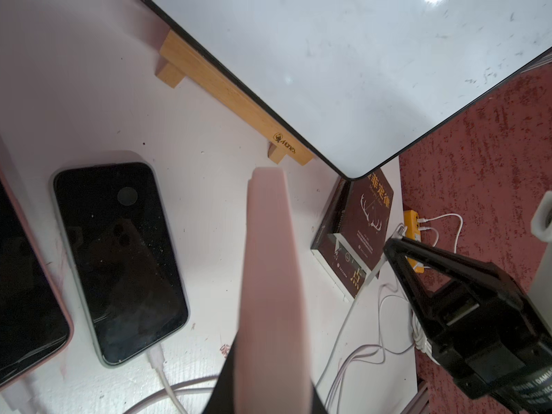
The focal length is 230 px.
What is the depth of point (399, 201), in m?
0.637
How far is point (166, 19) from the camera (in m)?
0.194
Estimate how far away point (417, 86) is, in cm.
26.2
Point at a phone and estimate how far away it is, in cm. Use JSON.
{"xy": [108, 199], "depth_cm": 19.2}
